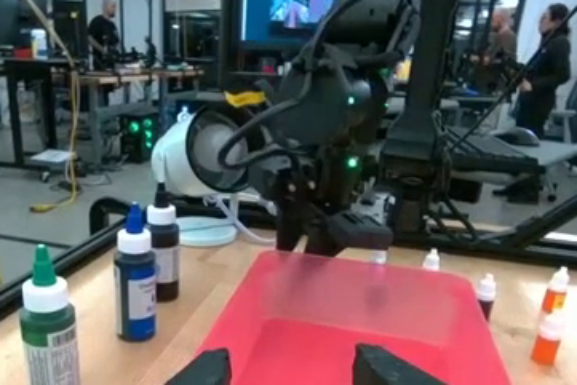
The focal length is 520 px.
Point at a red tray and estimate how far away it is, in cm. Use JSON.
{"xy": [315, 305], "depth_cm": 47.7}
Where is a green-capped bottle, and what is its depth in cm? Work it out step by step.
Location: (48, 310)
Edge pixels: (23, 333), (75, 329)
Span in pixels = sqrt((75 - 23)**2 + (333 - 329)**2) = 52 px
Actual span ~ 3.2 cm
Distance = focal length * actual span / span in pixels = 520 * 3.2 / 52 = 32.0 cm
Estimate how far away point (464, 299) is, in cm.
42.7
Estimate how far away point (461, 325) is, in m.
0.431
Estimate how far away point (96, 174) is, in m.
3.746
